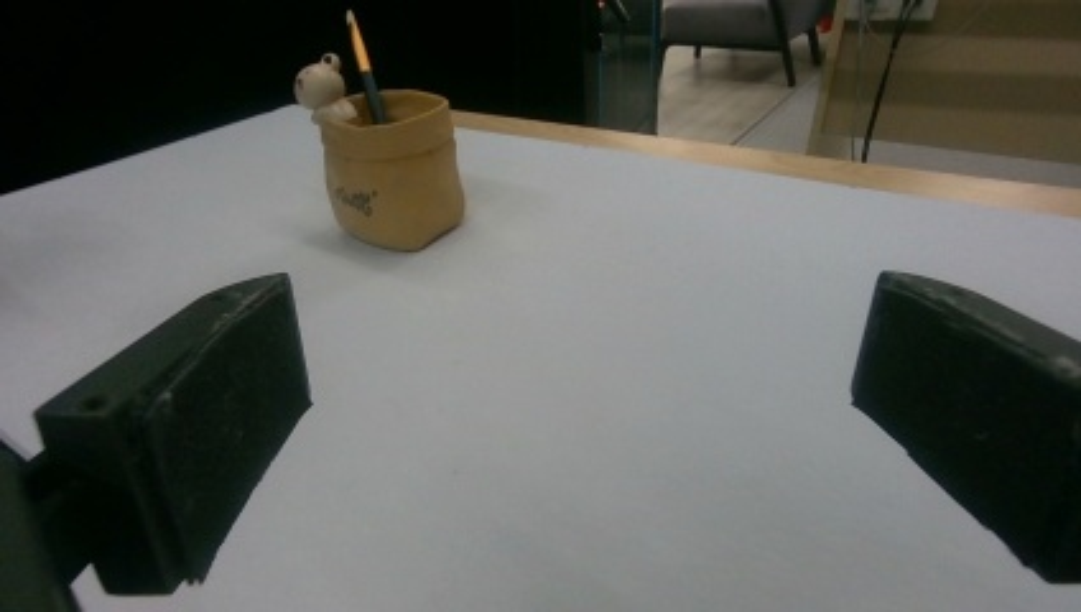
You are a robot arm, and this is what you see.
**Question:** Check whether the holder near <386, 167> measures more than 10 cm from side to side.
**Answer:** no

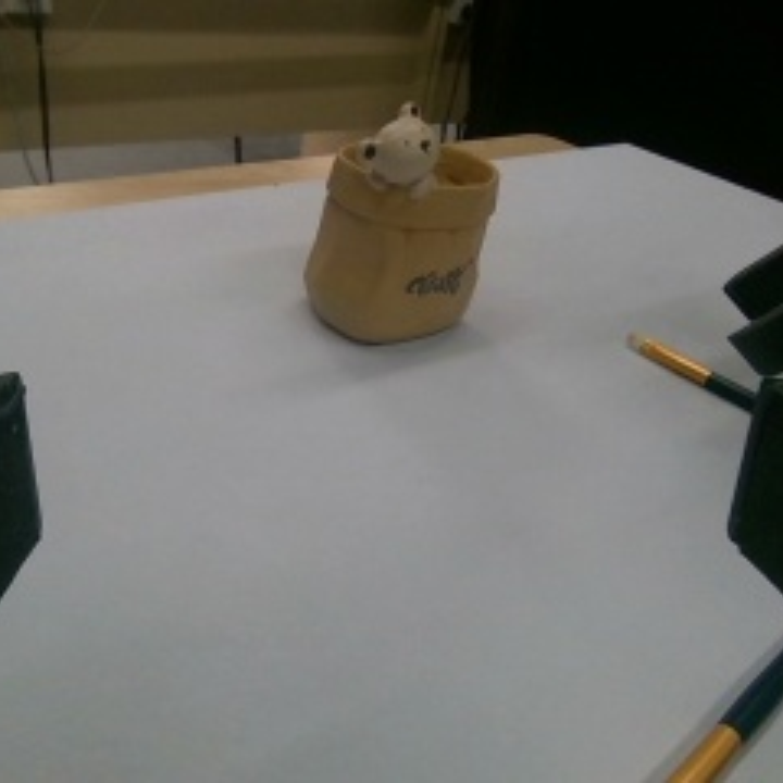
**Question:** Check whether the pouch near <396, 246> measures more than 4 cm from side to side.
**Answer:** yes

